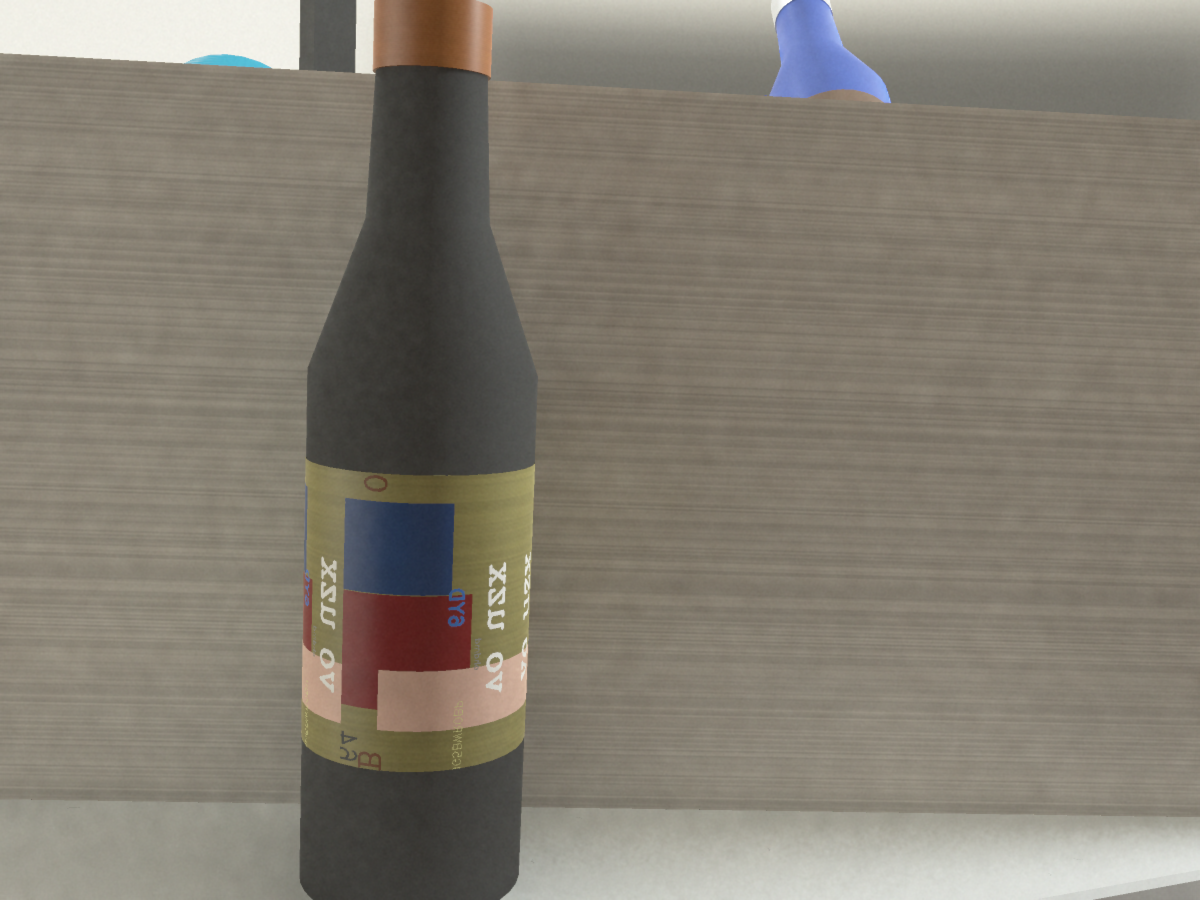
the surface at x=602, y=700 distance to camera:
40.4 centimetres.
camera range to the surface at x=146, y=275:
37.8 centimetres.
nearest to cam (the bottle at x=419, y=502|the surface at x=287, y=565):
The bottle at x=419, y=502.
